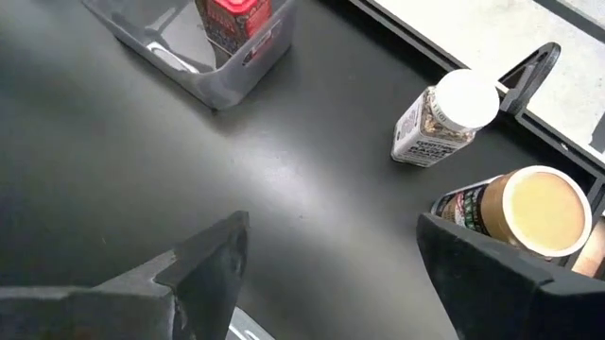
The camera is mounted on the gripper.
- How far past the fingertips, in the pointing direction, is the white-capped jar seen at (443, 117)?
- 120 millimeters
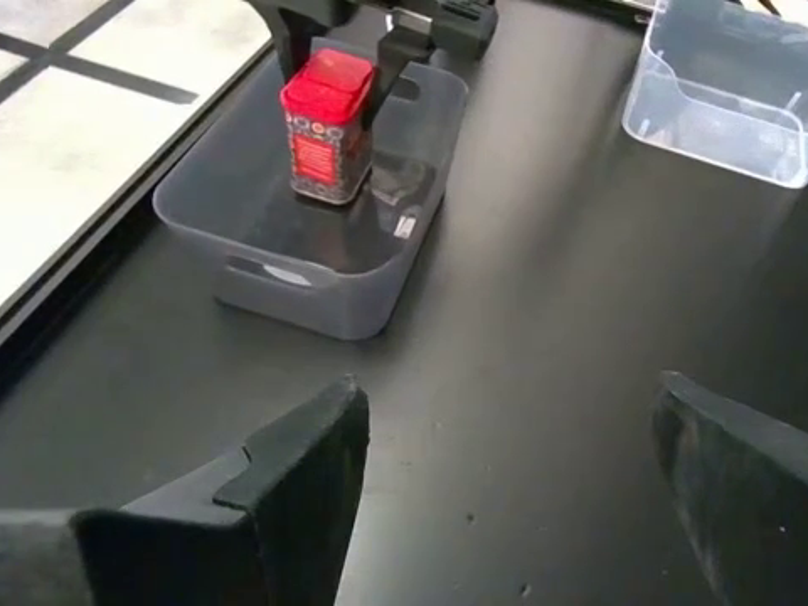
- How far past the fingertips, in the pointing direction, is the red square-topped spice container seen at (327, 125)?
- 270 millimeters
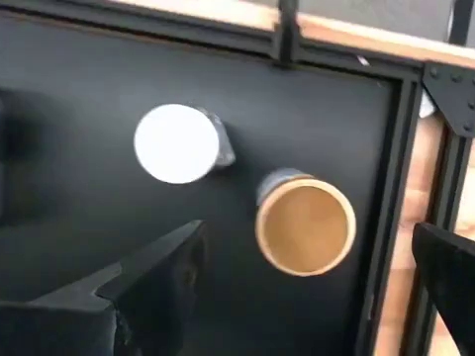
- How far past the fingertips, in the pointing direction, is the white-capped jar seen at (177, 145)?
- 87 millimeters
